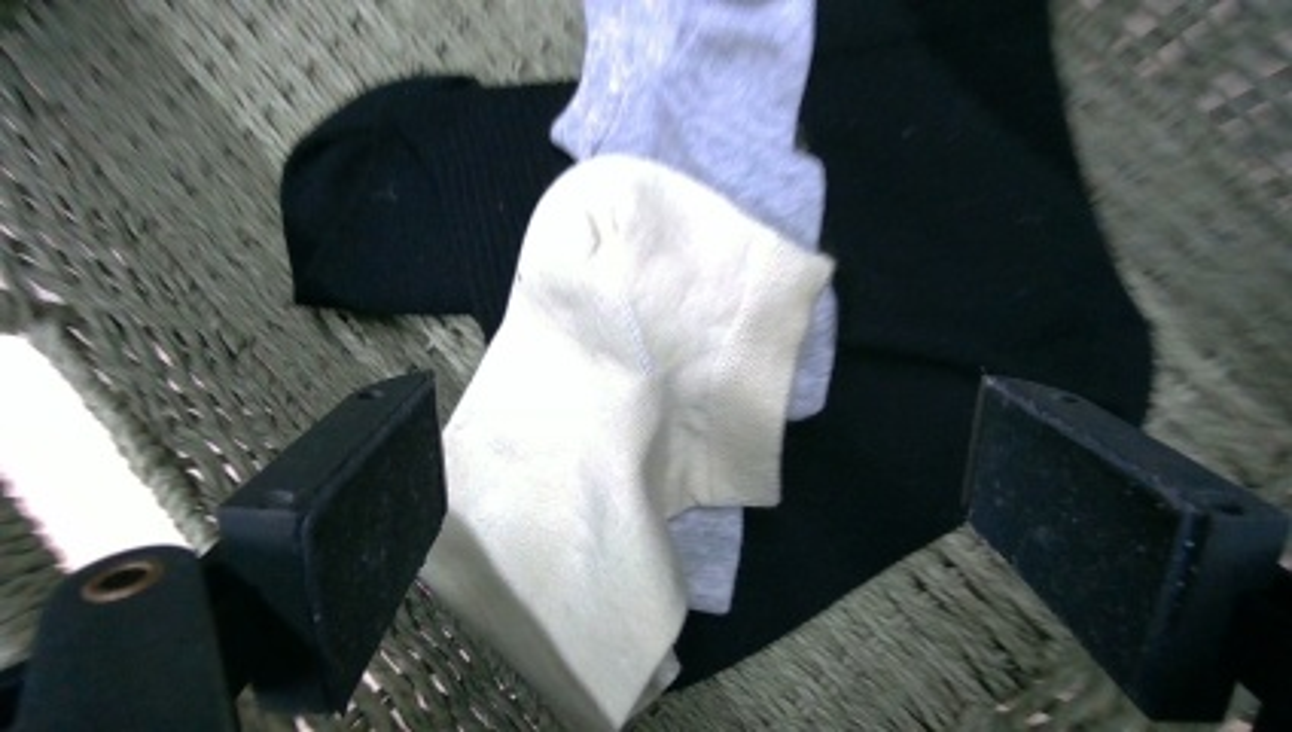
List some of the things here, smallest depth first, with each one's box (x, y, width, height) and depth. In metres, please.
1. white sock: [427, 156, 405, 573]; 0.153 m
2. black sock: [308, 0, 844, 686]; 0.182 m
3. gray sock: [552, 0, 286, 613]; 0.183 m
4. black sock: [280, 79, 293, 260]; 0.199 m

